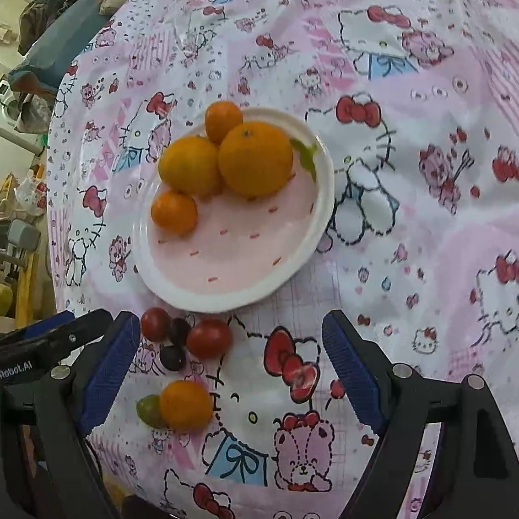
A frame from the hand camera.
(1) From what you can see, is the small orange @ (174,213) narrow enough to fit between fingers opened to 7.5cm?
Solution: Yes
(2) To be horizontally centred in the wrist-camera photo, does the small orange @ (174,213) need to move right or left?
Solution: Right
